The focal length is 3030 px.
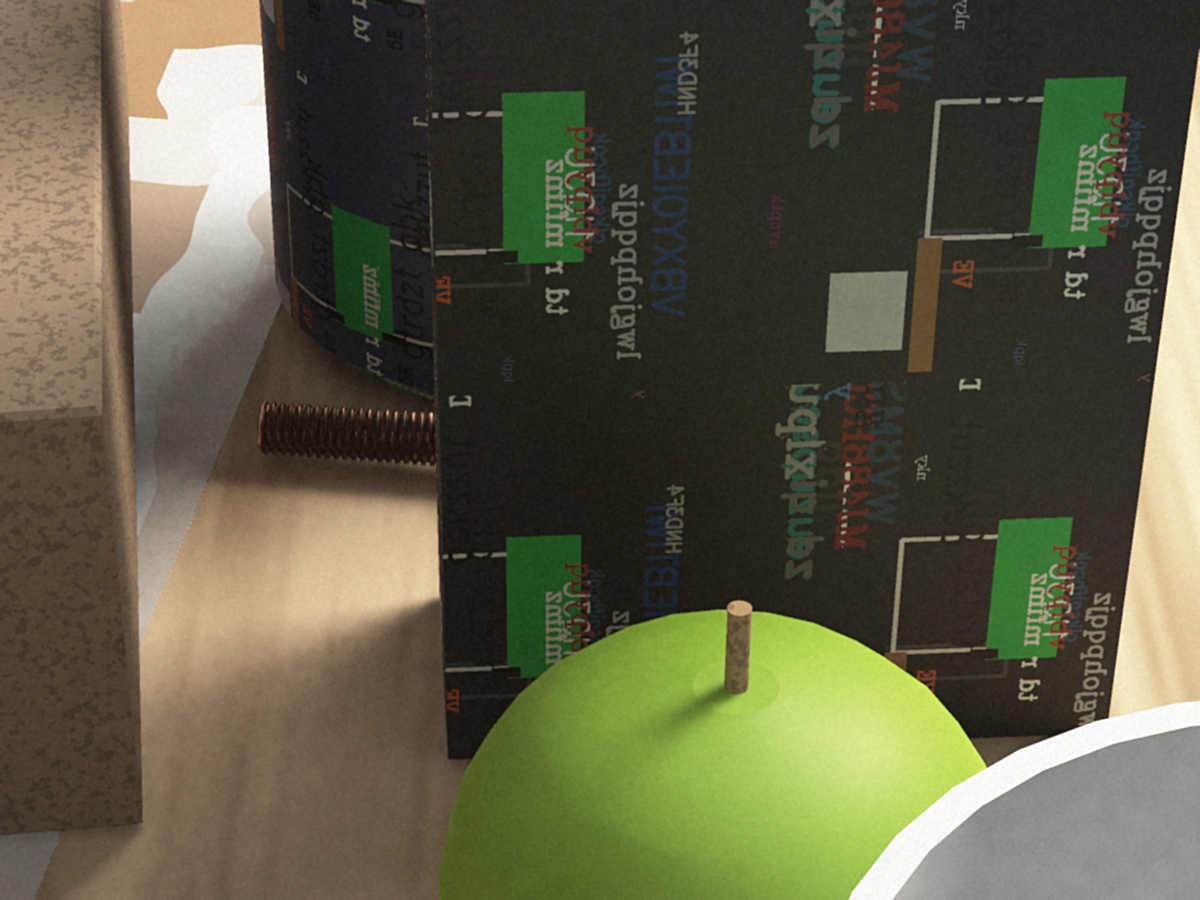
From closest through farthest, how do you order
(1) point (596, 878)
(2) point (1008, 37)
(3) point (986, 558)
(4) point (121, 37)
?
(1) point (596, 878)
(2) point (1008, 37)
(3) point (986, 558)
(4) point (121, 37)

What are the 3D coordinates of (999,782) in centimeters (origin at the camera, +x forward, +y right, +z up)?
(24.9, 3.3, -2.7)

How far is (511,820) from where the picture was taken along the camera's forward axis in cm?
30.9

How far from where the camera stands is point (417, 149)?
0.43m

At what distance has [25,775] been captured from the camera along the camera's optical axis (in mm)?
370

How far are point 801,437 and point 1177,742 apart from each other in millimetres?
113

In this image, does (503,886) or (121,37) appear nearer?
(503,886)

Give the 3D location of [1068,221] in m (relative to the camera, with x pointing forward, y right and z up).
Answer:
(0.349, 0.054, 0.026)

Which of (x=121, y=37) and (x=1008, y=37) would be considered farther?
(x=121, y=37)

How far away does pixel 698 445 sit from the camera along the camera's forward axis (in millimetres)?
363

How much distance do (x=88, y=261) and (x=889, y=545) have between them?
0.10 meters

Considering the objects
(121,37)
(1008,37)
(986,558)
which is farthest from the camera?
(121,37)

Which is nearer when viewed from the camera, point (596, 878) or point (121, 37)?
point (596, 878)

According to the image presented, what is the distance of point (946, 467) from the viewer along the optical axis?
0.37 meters

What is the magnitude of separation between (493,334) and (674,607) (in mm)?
46

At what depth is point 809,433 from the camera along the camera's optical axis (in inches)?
14.30

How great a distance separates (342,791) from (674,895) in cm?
9.5

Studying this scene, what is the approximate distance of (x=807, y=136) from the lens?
1.116 feet

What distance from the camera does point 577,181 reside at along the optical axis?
0.34 m

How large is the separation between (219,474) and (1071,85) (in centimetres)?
15.5

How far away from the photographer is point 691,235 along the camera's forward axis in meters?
0.35

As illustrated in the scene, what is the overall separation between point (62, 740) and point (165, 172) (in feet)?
0.55

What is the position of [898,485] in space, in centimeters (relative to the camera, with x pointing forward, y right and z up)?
(36.9, 3.6, -0.4)
